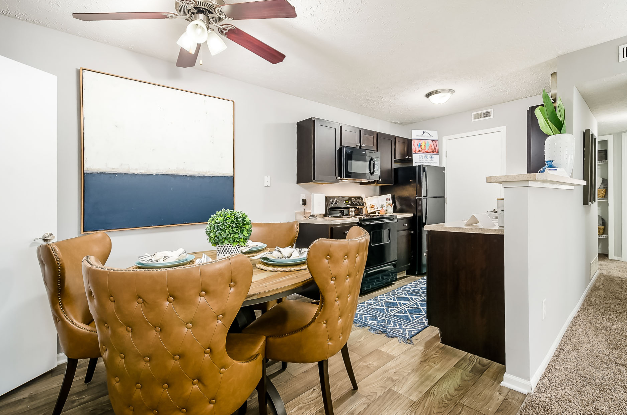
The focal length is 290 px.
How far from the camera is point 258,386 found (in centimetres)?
150

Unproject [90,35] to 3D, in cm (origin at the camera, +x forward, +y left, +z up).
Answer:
(233, 179, 138)

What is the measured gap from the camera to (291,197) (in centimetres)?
381

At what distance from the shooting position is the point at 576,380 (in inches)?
72.5

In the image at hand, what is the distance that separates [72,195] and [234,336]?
192 cm

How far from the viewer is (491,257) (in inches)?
80.6

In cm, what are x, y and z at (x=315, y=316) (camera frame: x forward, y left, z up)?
(143, -1, -53)

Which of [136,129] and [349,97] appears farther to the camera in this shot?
[349,97]

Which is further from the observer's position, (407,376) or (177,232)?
(177,232)

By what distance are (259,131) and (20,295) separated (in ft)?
8.22

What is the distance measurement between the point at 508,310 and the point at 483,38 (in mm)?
2152

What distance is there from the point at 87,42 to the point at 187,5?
4.35 feet

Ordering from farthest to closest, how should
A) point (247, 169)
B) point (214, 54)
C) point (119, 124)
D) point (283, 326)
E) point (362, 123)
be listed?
1. point (362, 123)
2. point (247, 169)
3. point (119, 124)
4. point (214, 54)
5. point (283, 326)

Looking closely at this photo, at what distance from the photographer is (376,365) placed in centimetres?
208

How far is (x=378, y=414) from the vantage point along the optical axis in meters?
1.60

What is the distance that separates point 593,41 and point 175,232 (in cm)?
413

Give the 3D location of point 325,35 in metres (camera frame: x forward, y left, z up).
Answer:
(2.36, -0.10, 1.40)

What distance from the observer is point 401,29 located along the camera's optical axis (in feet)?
7.56

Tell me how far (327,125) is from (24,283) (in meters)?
3.18

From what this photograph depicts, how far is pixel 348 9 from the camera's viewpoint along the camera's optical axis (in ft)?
6.72

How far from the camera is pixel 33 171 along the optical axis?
195cm

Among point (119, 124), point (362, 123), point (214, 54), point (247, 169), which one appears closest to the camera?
point (214, 54)

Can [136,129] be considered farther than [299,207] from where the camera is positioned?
No
